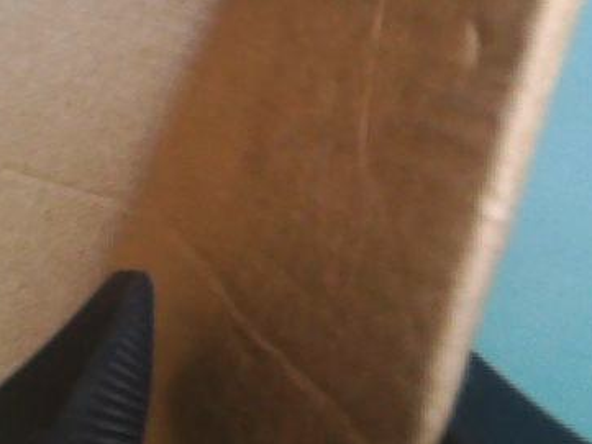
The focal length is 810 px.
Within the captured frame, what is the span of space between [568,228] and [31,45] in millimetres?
126

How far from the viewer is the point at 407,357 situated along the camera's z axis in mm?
97

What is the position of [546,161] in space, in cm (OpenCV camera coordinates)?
(5.6, -1.4, 18.5)

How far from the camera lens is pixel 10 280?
18.0cm

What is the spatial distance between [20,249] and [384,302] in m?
0.11

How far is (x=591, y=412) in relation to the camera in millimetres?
196

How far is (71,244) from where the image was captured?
0.18 metres

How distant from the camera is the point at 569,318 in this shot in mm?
192

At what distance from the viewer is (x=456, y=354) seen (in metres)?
0.09

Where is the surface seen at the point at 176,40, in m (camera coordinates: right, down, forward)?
(-0.026, -0.039, 0.171)

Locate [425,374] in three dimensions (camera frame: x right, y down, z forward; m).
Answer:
(0.014, 0.016, 0.093)

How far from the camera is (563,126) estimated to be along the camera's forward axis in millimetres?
183

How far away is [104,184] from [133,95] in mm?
21

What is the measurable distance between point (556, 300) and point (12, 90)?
130 millimetres

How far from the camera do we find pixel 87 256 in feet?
0.59

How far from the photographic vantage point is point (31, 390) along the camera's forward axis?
3.38 inches

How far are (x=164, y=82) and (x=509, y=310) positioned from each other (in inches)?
3.66
